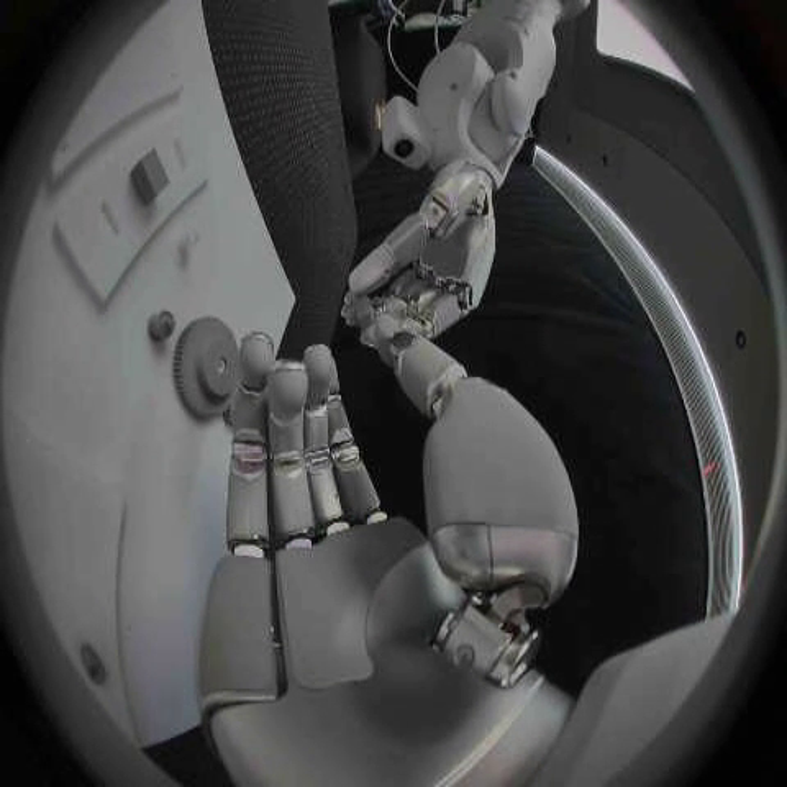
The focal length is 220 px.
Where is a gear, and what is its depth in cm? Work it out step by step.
Location: (204, 363)
Edge pixels: (206, 317), (206, 418)
Size in the image = 418 - 317 = 101 px
Actual size ~ 6.0 cm
Distance from the camera = focal length * actual size / size in the image = 220 * 6.0 / 101 = 13.1 cm
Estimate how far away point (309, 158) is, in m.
0.261
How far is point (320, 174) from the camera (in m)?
0.309
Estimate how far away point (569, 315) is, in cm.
79.8
